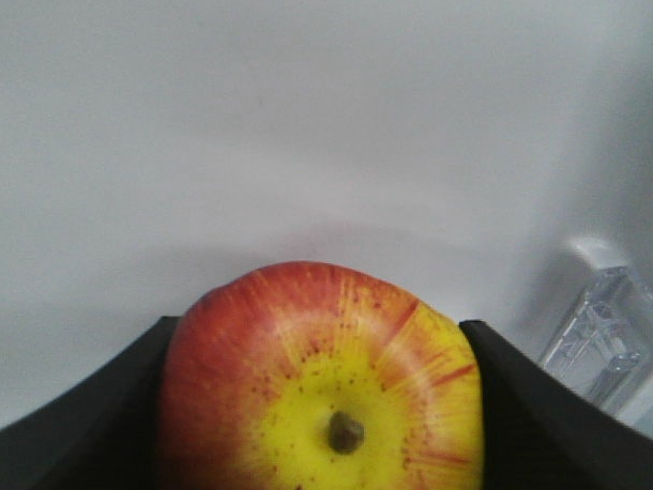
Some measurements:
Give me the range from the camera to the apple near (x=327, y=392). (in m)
0.096 m.
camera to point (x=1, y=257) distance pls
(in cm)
About 14.2 cm.
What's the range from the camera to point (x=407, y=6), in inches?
I'd say 4.8 in.
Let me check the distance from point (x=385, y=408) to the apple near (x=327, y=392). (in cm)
Roughly 1.1 cm in a straight line.
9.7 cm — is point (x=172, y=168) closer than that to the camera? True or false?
false
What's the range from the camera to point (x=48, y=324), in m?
Roughly 0.155 m from the viewpoint.
